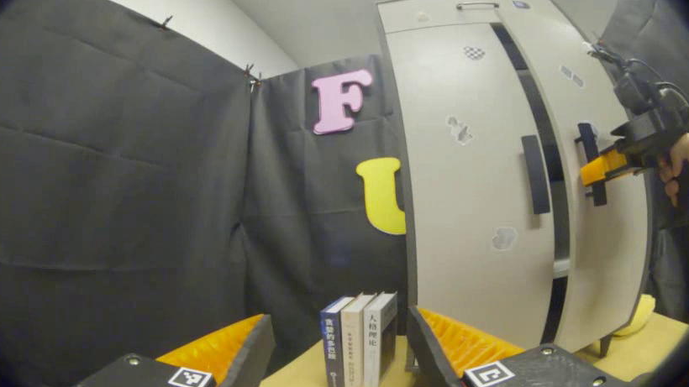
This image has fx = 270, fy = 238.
true distance the beige double-door shoe cabinet at (464, 13) to the spot at pixel (147, 148) (millimetres):
1015
true distance the spot at pixel (460, 45) to the black bar handle at (535, 174) (millimetres):
354
true distance the spot at pixel (554, 101) to the spot at pixel (447, 368) (millimetres):
544
true distance the spot at pixel (253, 91) to the spot at pixel (463, 102) (millimetres):
1145
shallower of the spot at pixel (253, 91) and the beige double-door shoe cabinet at (464, 13):
beige double-door shoe cabinet at (464, 13)
depth order the spot at pixel (463, 102) vs the spot at pixel (147, 148) - farther:
spot at pixel (147, 148)
